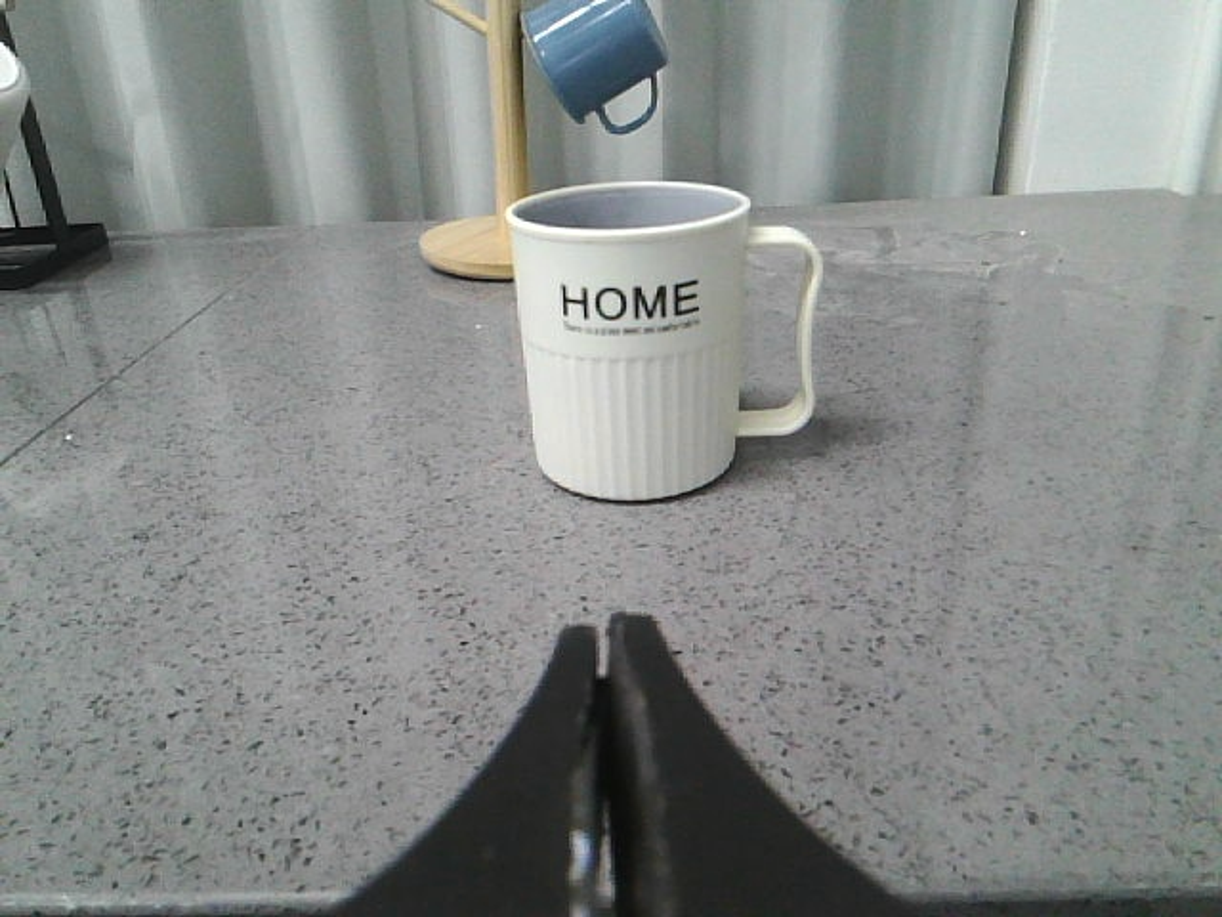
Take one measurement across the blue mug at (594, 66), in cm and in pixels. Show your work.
True span ≈ 7.7 cm
Edges: (539, 66), (663, 66)
Span in pixels = 663 − 539 = 124 px
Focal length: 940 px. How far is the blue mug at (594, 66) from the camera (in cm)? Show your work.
Distance = focal length × true span / span in pixels = 940 × 7.7 / 124 = 58.4 cm
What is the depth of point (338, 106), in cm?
73.9
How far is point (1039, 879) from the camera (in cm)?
18.8
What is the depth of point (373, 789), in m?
0.21
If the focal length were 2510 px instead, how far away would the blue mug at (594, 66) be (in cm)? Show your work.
Distance = focal length × true span / span in pixels = 2510 × 7.7 / 124 = 155.9 cm
